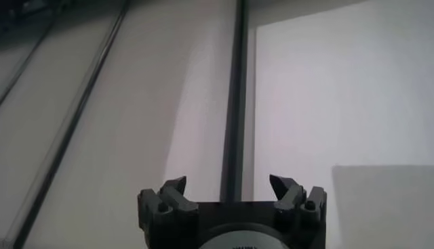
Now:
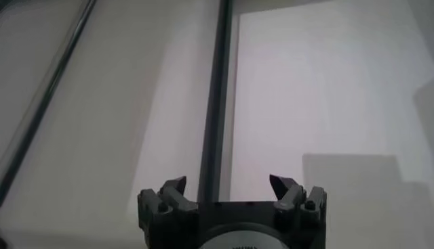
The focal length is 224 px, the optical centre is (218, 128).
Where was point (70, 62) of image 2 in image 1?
[96, 84]
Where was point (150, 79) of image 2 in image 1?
[170, 95]
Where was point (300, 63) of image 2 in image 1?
[322, 70]
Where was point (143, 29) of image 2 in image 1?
[163, 48]
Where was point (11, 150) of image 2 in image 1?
[44, 169]
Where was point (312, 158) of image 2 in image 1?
[342, 170]
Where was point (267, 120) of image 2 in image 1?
[289, 131]
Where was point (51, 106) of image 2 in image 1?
[80, 126]
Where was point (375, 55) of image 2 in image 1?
[406, 56]
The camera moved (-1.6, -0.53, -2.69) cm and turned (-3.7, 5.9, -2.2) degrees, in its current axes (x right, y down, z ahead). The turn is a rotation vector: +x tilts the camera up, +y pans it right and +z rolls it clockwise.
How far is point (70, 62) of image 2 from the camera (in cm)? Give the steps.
Same point in image 1: (96, 84)
Lens distortion: small
Without the rotation = (96, 84) rotated by (3.7, -5.9, 2.2) degrees = (64, 60)
Parallax in x = 64 − 70 = -6 px, too small to triangulate
Depth by eye ≈ 162.4 cm
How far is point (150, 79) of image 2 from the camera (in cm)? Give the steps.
Same point in image 1: (170, 95)
Lens distortion: small
Without the rotation = (170, 95) rotated by (3.7, -5.9, 2.2) degrees = (146, 77)
Parallax in x = 146 − 150 = -4 px, too small to triangulate
Depth by eye ≈ 139.6 cm
